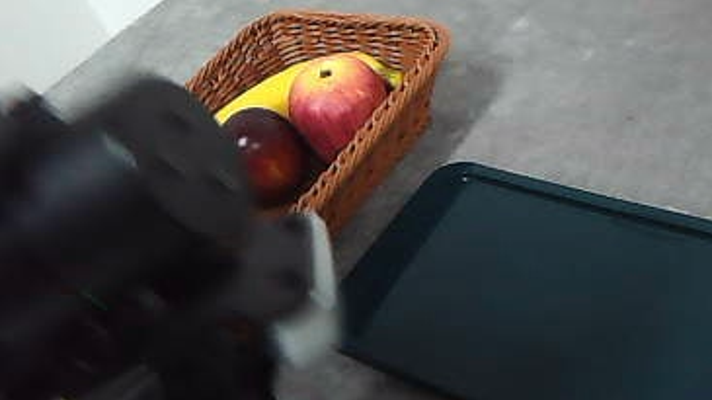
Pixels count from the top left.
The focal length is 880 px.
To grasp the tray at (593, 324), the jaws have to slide right.
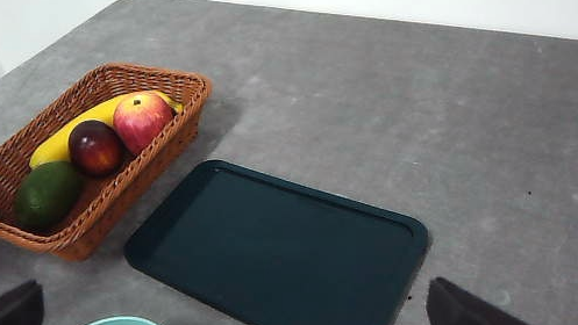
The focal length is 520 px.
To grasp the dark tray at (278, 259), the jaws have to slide right.
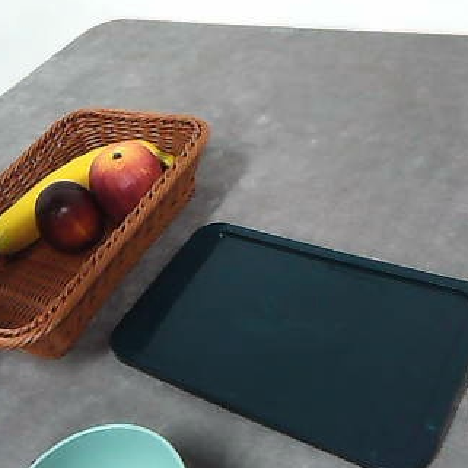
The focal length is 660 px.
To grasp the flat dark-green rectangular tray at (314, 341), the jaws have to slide right.
